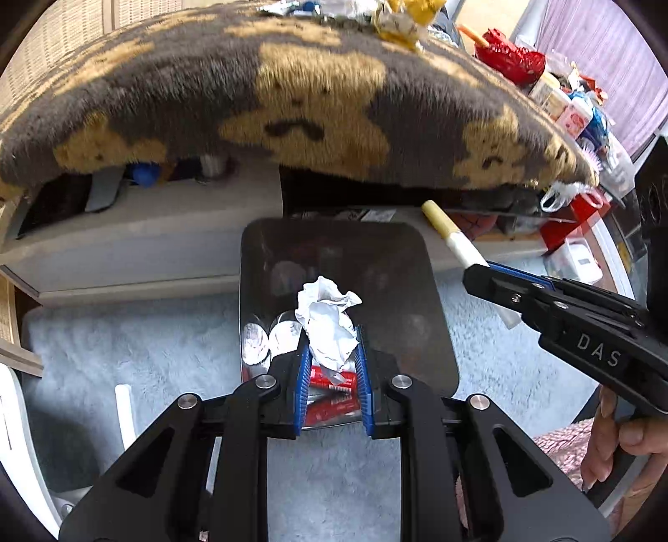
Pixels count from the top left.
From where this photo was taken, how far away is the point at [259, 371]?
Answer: 0.181 meters
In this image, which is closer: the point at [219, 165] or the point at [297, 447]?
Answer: the point at [219, 165]
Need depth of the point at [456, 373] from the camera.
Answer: 0.212 meters
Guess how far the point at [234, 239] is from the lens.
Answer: 0.297 meters
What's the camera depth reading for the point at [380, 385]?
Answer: 0.078 meters
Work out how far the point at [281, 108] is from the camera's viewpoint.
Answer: 0.137 meters
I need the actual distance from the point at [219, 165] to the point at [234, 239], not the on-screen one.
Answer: 0.092 meters
